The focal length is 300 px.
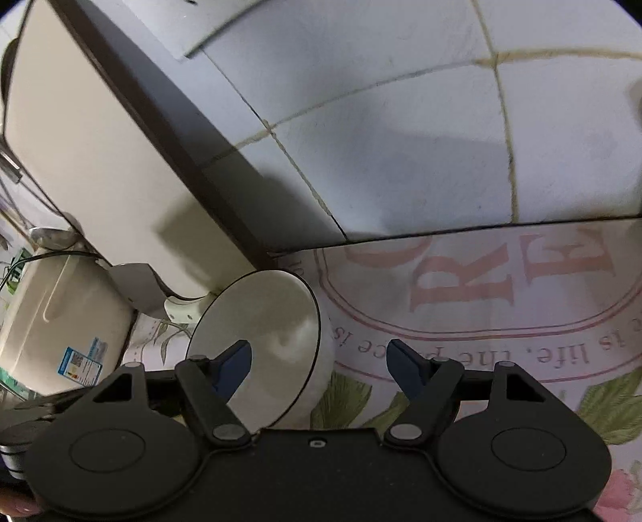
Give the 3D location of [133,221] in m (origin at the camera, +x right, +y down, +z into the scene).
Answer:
(-0.178, -0.055, 0.247)

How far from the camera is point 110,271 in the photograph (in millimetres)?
369

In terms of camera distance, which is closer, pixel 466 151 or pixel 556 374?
pixel 556 374

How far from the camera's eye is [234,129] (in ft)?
0.636

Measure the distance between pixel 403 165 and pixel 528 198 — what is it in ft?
0.332

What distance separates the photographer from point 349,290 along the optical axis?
9.40 inches

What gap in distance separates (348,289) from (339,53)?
17.3cm

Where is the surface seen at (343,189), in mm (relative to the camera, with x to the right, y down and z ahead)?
(21, -70, 228)

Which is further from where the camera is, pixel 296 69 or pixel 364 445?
pixel 296 69

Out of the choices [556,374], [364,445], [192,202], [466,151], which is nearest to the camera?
[364,445]

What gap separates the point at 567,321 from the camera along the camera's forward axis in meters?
0.137

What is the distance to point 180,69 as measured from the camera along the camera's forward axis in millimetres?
150

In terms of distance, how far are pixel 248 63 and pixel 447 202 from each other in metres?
0.171

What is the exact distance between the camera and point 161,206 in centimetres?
21.4

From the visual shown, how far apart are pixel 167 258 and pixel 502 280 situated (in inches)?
11.87

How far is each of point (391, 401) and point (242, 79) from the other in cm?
22.7

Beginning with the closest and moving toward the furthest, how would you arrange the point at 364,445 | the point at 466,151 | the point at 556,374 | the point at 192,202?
1. the point at 364,445
2. the point at 556,374
3. the point at 466,151
4. the point at 192,202

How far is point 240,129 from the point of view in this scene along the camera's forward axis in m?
0.193

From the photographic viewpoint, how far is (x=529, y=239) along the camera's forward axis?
178mm

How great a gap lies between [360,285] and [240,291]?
9.4 cm

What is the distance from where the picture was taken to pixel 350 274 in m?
0.247

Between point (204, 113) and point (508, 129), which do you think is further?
point (204, 113)

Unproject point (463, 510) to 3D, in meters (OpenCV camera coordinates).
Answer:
(0.025, 0.039, 0.034)
